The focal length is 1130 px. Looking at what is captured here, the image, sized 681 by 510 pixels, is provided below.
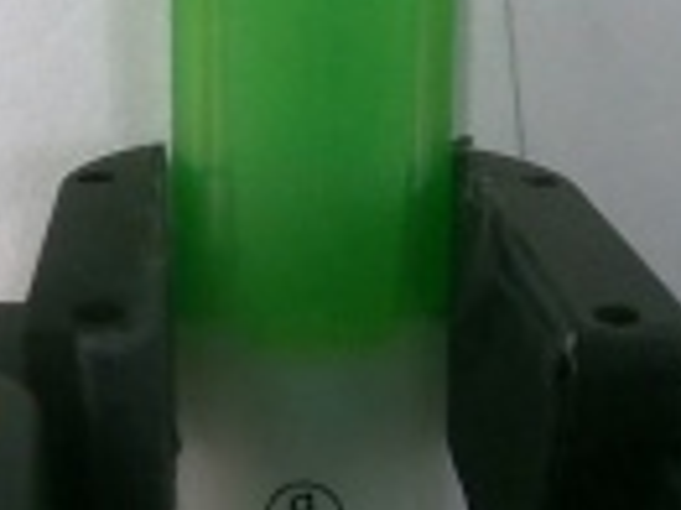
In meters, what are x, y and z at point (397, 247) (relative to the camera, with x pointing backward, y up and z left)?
(-0.092, 0.000, -0.004)

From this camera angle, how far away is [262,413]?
0.305 feet

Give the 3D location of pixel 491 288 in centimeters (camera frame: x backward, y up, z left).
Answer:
(-8.9, -0.3, -1.1)

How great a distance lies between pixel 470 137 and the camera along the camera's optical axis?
10.5 centimetres

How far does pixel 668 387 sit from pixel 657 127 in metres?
0.036

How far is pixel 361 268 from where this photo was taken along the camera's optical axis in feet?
0.299

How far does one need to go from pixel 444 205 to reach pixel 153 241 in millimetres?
25

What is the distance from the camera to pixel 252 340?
9.1 cm

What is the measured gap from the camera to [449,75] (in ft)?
0.309

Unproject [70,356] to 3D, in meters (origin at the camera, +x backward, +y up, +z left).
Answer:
(-0.076, -0.007, 0.019)

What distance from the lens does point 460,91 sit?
0.105 m

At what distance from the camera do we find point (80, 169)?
99mm

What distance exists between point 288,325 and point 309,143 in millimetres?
15

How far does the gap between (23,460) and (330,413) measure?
30 millimetres

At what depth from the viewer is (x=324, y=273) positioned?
0.090 m

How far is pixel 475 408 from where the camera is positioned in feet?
0.304
